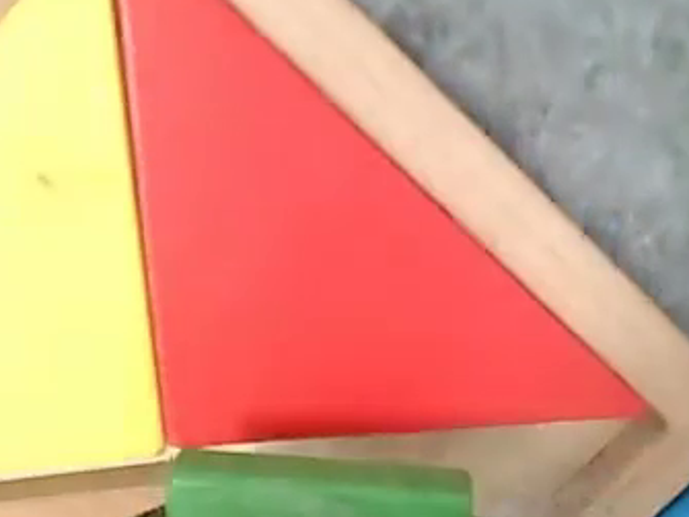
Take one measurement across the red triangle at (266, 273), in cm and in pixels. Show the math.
Physical size ≈ 4.3 cm
Endpoints: (160, 385), (382, 153)
Size in the image = √((382 - 160)² + (385 - 153)²) = 321 px
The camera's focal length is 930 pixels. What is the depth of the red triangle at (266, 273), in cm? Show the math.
Depth = focal length × physical size / size in the image = 930 × 4.3 / 321 = 12.5 cm
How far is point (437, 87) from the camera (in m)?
0.128
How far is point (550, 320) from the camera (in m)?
0.129
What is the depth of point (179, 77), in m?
0.116
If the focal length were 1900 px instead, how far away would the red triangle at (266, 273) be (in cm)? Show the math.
Depth = focal length × physical size / size in the image = 1900 × 4.3 / 321 = 25.5 cm
